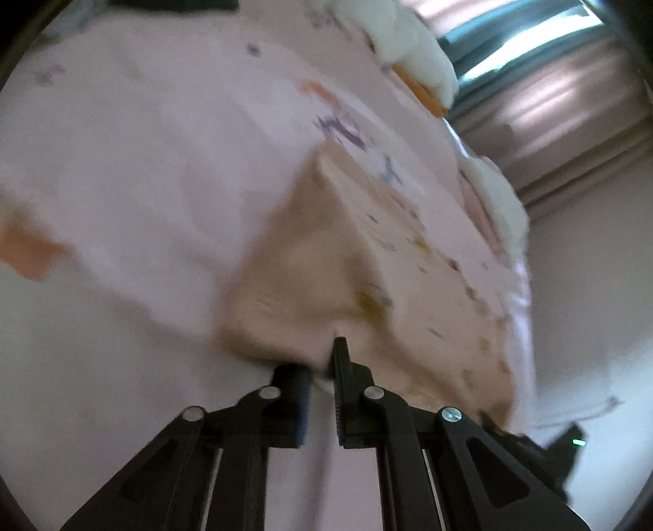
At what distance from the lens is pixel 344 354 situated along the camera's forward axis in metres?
0.10

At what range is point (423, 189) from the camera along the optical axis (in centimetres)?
37.4

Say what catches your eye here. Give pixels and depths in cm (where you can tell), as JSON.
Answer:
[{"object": "curtained window", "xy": [549, 57]}, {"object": "pink bedsheet", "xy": [143, 172], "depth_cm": 9.8}]

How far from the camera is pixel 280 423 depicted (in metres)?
0.07

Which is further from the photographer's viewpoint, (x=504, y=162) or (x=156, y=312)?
(x=504, y=162)

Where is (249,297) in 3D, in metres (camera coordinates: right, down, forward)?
(-0.035, 0.008, 0.113)

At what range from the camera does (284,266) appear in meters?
0.13

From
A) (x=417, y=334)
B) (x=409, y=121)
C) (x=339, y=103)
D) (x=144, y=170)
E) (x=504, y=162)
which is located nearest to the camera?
(x=144, y=170)

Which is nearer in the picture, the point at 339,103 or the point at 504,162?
the point at 339,103

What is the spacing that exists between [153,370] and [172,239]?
0.06m

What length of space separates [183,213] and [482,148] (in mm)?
1448

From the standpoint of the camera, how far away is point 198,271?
0.11 meters

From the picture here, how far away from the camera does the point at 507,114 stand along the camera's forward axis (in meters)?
0.82

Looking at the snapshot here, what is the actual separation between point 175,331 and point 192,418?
41 mm

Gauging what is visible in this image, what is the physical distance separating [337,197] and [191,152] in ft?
0.33

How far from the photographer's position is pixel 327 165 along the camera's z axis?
0.19 meters

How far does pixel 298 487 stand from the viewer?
8.7cm

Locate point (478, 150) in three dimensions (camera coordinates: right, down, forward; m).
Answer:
(0.823, -0.685, 1.036)
